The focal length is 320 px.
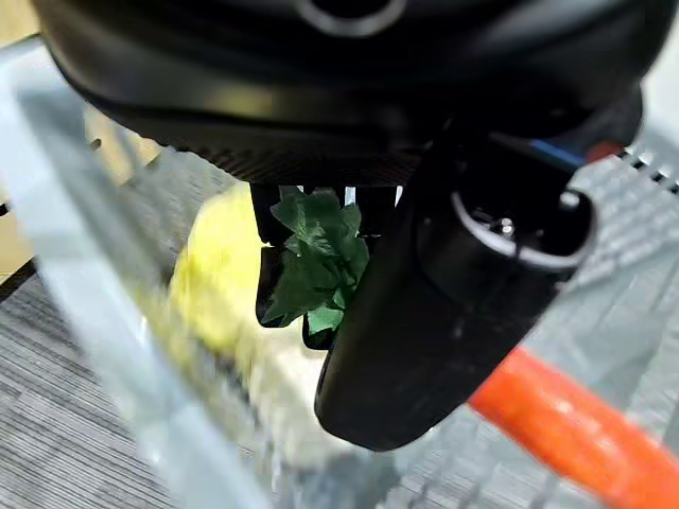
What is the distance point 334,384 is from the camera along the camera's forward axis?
9.1 centimetres

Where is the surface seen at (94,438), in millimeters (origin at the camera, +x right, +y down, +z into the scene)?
(-413, 272, 510)

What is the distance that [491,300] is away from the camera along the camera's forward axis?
6.1 centimetres

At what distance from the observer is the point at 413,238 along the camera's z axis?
0.202 feet

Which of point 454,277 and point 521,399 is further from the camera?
point 521,399

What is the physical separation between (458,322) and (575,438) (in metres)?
0.082

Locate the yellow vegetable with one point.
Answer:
[211,275]

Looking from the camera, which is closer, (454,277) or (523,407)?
(454,277)

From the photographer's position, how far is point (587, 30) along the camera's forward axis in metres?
0.040

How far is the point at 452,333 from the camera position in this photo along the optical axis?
6.8 centimetres

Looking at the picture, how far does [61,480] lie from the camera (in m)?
0.474

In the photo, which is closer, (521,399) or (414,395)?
(414,395)

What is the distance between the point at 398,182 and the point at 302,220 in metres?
0.043

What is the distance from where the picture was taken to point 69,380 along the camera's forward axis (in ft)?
1.752

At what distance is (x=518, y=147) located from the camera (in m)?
0.053

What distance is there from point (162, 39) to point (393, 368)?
0.246 feet

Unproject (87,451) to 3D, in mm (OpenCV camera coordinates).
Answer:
(-418, 287, 500)
